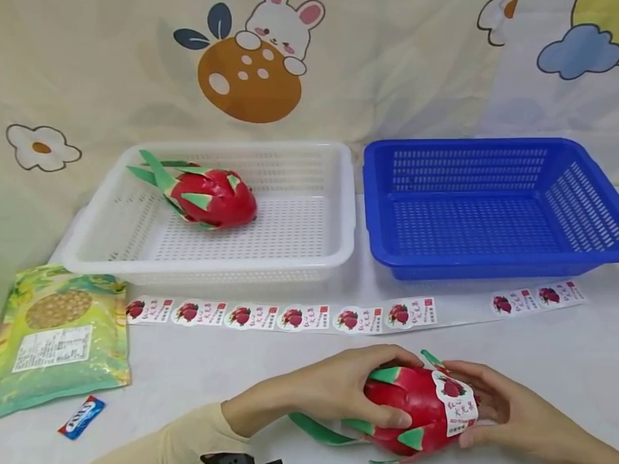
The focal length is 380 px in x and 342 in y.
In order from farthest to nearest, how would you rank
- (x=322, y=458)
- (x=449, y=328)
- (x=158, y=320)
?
(x=158, y=320)
(x=449, y=328)
(x=322, y=458)

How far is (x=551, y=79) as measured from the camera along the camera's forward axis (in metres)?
0.50

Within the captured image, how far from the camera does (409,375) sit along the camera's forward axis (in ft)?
1.18

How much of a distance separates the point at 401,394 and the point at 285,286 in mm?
244

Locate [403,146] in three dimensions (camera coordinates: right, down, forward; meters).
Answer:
(0.150, -0.152, 0.595)

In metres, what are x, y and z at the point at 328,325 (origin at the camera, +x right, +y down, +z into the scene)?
(0.026, 0.138, 0.502)

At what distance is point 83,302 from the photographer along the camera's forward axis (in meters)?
0.53

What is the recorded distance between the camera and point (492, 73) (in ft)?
1.64

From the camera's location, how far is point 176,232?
0.64 meters

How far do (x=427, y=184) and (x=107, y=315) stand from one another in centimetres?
51.5

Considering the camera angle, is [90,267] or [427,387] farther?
[90,267]

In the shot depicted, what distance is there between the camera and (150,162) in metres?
0.61

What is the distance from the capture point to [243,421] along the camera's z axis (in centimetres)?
33.3

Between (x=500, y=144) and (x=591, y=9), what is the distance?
21.7 centimetres

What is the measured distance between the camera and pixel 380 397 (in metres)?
0.35

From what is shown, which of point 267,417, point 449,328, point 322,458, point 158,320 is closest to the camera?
point 267,417

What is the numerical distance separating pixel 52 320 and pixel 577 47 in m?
0.78

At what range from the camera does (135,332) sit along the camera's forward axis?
20.79 inches

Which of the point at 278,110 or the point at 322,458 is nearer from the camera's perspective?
the point at 322,458

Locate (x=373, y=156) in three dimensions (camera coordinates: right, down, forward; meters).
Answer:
(0.097, -0.128, 0.574)

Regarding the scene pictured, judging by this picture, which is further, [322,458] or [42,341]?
[42,341]

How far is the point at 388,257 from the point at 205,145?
34.8 centimetres

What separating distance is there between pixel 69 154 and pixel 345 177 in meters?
0.41
